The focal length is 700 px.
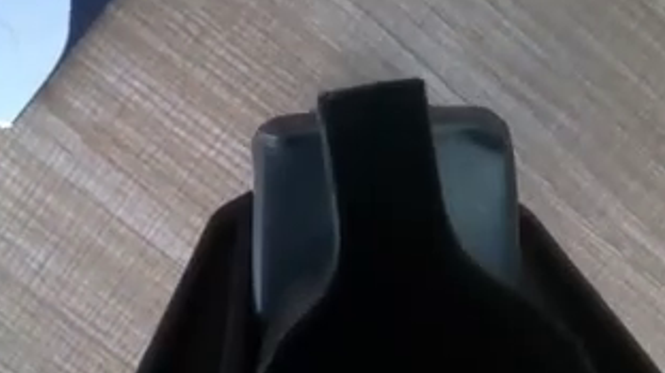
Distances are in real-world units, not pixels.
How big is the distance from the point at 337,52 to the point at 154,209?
0.211 feet

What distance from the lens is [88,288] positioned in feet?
0.61

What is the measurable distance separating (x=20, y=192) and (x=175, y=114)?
0.154 ft

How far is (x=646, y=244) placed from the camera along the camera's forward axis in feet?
0.64

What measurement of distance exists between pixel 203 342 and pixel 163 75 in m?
0.11

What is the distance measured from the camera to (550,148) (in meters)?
0.19

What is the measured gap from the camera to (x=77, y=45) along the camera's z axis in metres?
0.18

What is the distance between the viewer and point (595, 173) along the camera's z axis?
0.19m

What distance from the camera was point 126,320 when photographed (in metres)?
0.19

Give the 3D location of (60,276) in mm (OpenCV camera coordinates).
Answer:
(-74, 24, 187)

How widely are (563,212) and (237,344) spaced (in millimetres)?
126

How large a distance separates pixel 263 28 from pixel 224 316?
4.22 inches

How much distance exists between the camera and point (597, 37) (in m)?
0.19

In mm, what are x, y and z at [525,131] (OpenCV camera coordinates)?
(51, -14, 191)

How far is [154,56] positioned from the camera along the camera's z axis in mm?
186

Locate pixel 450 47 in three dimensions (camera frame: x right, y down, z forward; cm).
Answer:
(3.1, -3.6, 19.0)

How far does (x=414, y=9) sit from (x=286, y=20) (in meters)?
0.03

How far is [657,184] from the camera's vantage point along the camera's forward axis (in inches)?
7.63
